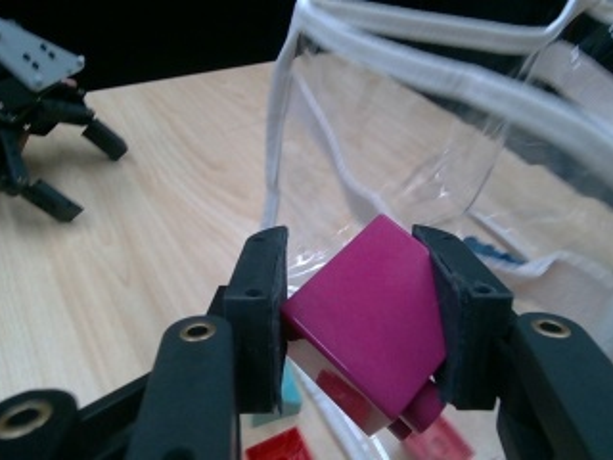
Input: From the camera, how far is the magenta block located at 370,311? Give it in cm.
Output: around 8.6cm
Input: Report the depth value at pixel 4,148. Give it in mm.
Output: around 319mm
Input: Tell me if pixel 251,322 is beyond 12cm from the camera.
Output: no
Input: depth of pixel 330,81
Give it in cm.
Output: around 18.5cm
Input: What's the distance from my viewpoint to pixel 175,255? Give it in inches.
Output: around 13.5in
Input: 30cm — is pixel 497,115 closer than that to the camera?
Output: yes
